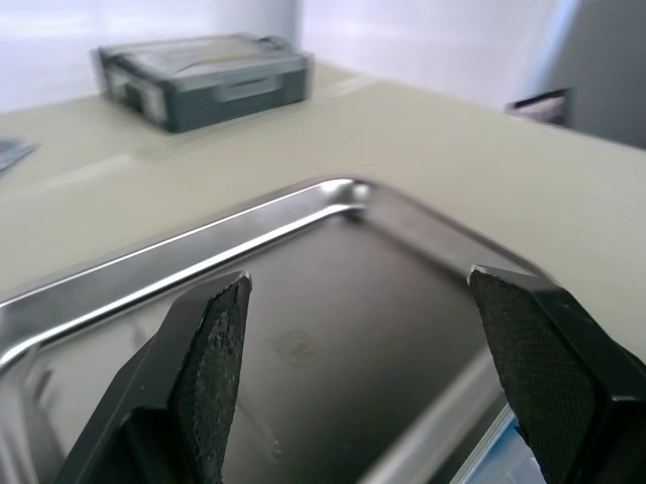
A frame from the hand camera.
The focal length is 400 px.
Tell me if the spot at pixel x=500, y=304 is nearer to the camera than 50 millimeters.
Options: Yes | No
Answer: No
Is the spot at pixel x=131, y=70 less than 200 millimeters from the camera?
Options: No | Yes
Answer: No
Estimate how far from the lens the spot at pixel x=348, y=206 is.
Options: 171 millimeters | 336 millimeters
Answer: 336 millimeters
Is it more than 200 millimeters from the camera to the spot at pixel x=155, y=338?
Options: No | Yes
Answer: No
Which of the two, the spot at pixel x=591, y=373 or the spot at pixel x=46, y=290, is further from the camera?
Options: the spot at pixel x=46, y=290 | the spot at pixel x=591, y=373
Answer: the spot at pixel x=46, y=290
From the viewpoint of this shot, is the spot at pixel x=314, y=214 under 700 millimeters away?
Options: Yes | No
Answer: Yes
How long would a straight line from the spot at pixel x=155, y=338 to the spot at pixel x=500, y=304 be?
Options: 71 millimeters | 121 millimeters
Answer: 71 millimeters
